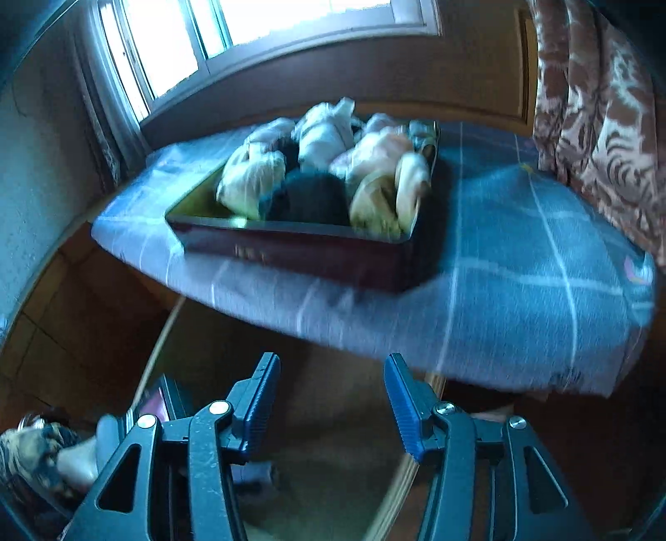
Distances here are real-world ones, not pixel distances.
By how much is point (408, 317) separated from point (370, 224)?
2.91 inches

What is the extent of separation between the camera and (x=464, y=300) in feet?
0.553

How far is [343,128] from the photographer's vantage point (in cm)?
27.5

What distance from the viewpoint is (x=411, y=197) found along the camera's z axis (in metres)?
0.166

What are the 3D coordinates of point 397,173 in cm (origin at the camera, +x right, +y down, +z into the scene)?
(4.9, -9.0, 17.8)

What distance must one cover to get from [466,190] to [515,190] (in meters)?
0.072

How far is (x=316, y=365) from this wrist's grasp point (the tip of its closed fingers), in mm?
224

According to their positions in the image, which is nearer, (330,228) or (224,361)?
(330,228)

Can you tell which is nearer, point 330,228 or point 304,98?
point 330,228

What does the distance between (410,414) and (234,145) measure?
0.652 metres

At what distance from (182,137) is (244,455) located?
3.568ft

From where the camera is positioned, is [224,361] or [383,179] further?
[224,361]

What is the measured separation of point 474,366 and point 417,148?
0.731 feet

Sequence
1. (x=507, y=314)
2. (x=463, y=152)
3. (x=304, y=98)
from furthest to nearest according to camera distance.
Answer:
(x=304, y=98) > (x=463, y=152) > (x=507, y=314)

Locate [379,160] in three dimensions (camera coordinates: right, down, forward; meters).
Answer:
(0.037, -0.104, 0.185)

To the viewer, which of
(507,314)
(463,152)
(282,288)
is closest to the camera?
(507,314)

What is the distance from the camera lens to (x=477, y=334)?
153 millimetres

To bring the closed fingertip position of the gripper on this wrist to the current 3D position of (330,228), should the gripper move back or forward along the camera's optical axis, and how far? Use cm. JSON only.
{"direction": "forward", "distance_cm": 3.6}

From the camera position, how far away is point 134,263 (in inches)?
13.54

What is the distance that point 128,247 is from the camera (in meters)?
0.361

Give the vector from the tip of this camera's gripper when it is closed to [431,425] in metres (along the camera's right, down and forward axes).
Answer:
(0.031, 0.007, -0.059)

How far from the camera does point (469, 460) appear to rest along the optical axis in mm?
50

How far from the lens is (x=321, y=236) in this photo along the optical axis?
166mm

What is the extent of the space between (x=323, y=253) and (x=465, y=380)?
0.133m

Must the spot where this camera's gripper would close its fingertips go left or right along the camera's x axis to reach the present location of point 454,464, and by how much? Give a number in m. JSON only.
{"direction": "right", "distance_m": 0.031}

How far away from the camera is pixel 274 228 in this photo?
18.1cm

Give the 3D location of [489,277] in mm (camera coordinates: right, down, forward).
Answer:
(124, -10, 176)
